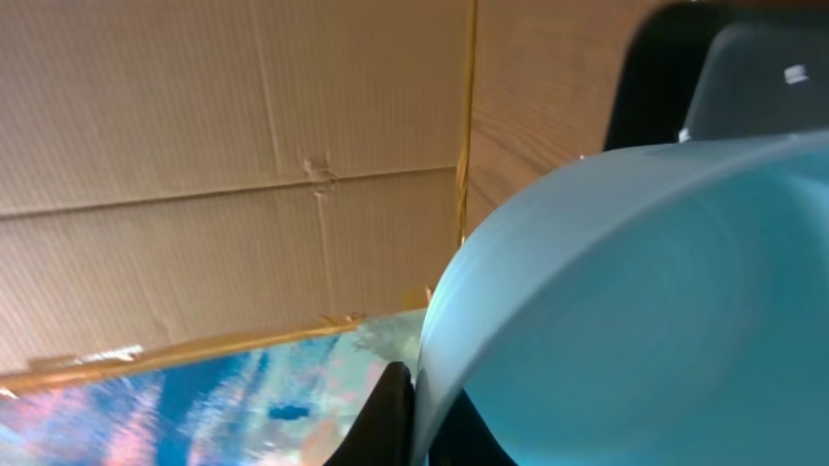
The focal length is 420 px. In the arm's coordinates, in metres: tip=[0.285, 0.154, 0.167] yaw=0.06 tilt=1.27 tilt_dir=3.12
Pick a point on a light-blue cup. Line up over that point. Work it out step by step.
Light-blue cup: pixel (683, 322)
Where the gripper would land: (705, 320)
Gap right in the image: about -0.004 m
Gap up in the image: about -0.003 m
Image right, in the arm's axes = (cos(yaw), sin(yaw)) = (cos(0.06), sin(0.06)) = (0.998, 0.060)
Image up, in the arm's axes = (-sin(yaw), cos(yaw)) = (-0.060, 0.998)
Move = gap right * image right + gap up * image up = -0.004 * (0.998, 0.060) + (-0.003) * (-0.060, 0.998) = (-0.004, -0.003) m
Target = tip + move = (0.285, 0.154) + (-0.004, -0.003) = (0.281, 0.151) m
Distance to move = sqrt((-0.004)^2 + (-0.003)^2) = 0.005 m
Lined up before moving (within 0.02 m)? 0.005 < 0.02, so yes
